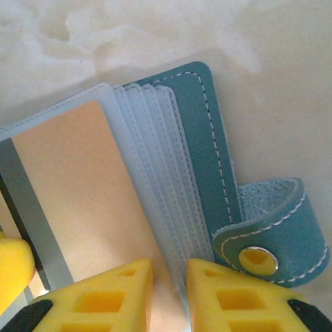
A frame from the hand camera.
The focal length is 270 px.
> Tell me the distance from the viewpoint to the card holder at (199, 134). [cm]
Somewhere near 8.5 cm.
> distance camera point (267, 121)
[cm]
I'd estimate 8.4 cm.
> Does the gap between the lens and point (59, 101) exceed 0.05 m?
Yes.
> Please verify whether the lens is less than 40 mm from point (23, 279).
No.
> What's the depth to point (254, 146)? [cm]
Point (254, 146) sits about 8.6 cm away.
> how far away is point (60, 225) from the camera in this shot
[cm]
The depth is 9.8 cm.
